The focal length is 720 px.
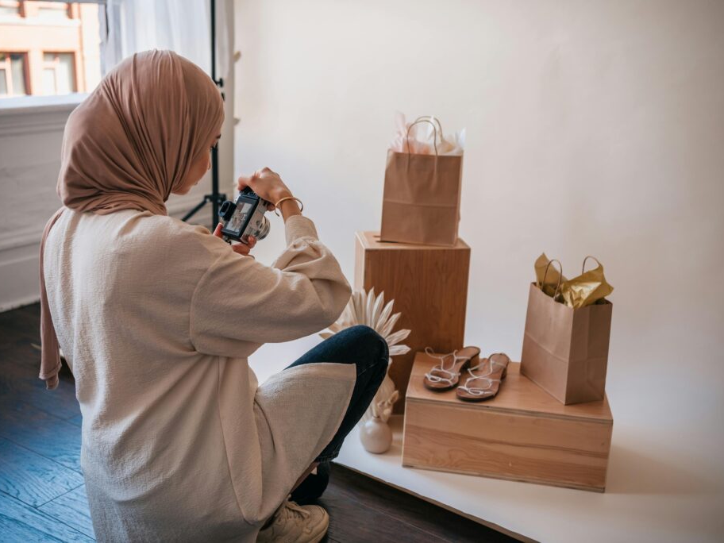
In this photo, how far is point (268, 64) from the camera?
3256 mm

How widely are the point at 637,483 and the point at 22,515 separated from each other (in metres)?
1.56

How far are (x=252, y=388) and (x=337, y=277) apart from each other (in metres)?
0.28

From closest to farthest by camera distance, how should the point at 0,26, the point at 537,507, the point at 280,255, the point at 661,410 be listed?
the point at 280,255 < the point at 537,507 < the point at 661,410 < the point at 0,26

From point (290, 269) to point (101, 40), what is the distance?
2256 mm

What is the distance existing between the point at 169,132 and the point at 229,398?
467 mm

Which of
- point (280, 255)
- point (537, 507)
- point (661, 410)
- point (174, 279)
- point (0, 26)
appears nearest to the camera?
point (174, 279)

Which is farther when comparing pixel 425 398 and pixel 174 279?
pixel 425 398

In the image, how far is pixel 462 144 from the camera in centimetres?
200

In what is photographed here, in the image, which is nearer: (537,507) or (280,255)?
(280,255)

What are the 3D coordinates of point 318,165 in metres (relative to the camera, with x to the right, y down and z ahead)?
(-0.19, -0.47, 3.15)

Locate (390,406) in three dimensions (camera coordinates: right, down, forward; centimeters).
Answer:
(8, 39, 204)

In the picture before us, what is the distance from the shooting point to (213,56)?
10.7 ft

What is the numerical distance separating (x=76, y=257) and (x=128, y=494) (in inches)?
16.1

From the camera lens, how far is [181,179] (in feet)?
4.32

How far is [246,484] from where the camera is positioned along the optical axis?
122cm

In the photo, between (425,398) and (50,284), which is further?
(425,398)

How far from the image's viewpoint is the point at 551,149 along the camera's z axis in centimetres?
252

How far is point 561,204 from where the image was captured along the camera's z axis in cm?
254

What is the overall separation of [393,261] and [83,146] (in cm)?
107

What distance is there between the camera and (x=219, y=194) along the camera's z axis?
379 cm

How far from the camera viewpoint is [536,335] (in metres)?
1.94

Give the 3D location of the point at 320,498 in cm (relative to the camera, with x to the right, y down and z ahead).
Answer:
(-10, 57, 180)
